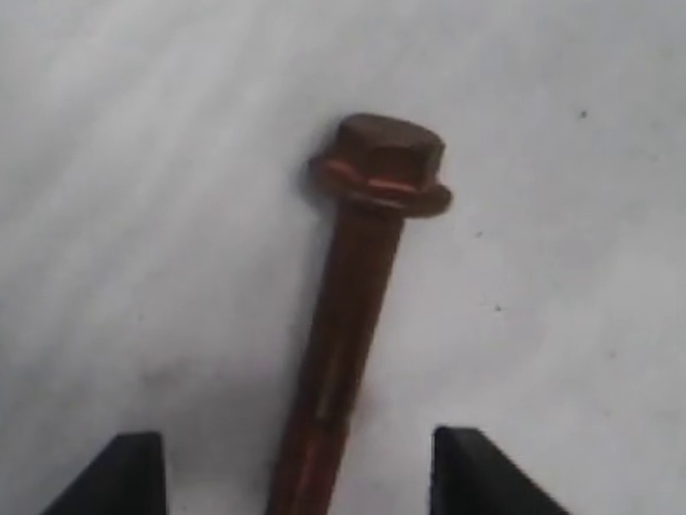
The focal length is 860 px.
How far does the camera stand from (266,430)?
14.3cm

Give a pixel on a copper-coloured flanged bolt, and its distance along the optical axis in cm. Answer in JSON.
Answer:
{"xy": [355, 334], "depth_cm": 13.3}

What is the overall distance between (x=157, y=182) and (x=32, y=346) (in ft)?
0.095

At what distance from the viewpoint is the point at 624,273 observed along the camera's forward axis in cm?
17.2

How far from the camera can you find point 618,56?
152 millimetres

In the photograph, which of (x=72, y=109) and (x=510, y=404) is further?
(x=510, y=404)

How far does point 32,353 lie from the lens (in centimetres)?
11.9

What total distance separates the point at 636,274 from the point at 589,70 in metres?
0.045

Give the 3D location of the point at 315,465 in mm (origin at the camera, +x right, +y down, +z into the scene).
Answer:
(-5, 34, 140)

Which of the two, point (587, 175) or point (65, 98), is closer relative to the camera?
point (65, 98)

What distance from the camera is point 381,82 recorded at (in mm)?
131

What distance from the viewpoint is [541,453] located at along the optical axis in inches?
7.03

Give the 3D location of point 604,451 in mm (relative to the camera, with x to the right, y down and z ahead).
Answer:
(55, 41, 188)

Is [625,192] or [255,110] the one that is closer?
[255,110]

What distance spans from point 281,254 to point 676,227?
0.279 ft

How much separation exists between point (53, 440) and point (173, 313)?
0.026 meters

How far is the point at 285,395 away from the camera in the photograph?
5.60 inches

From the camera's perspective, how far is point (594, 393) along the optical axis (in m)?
0.180
